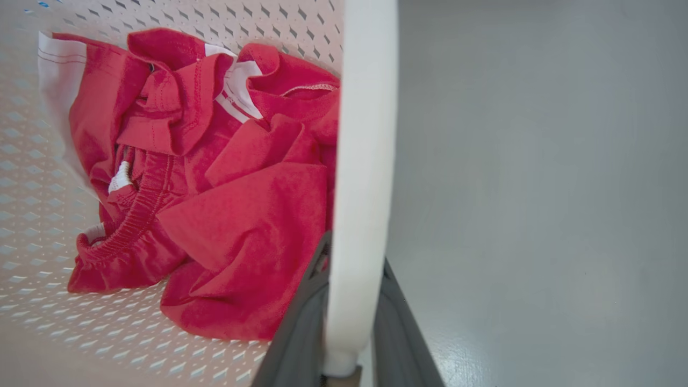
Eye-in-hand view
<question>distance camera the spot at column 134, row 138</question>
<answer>Estimated at 0.174 m.</answer>
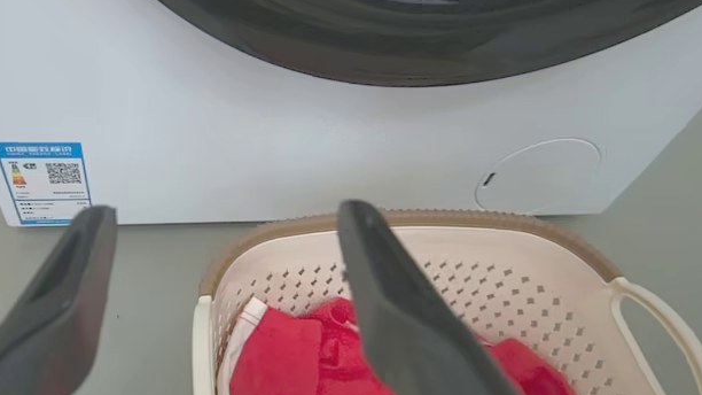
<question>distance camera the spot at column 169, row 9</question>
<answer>Estimated at 0.315 m.</answer>
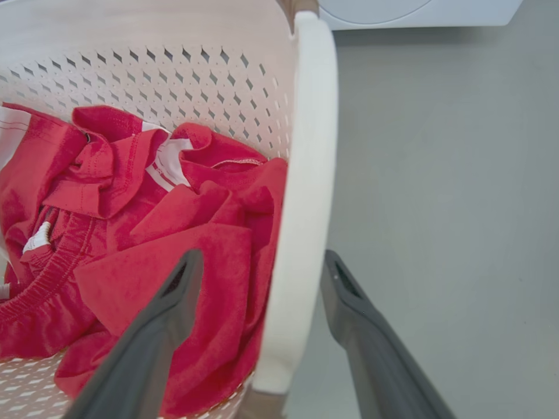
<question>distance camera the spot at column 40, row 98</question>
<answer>Estimated at 0.188 m.</answer>
